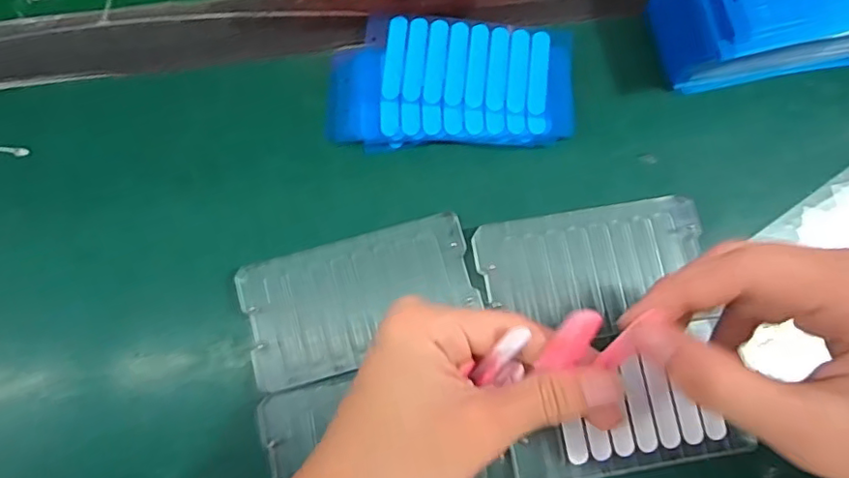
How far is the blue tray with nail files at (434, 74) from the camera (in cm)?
32.3
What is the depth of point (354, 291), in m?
0.294
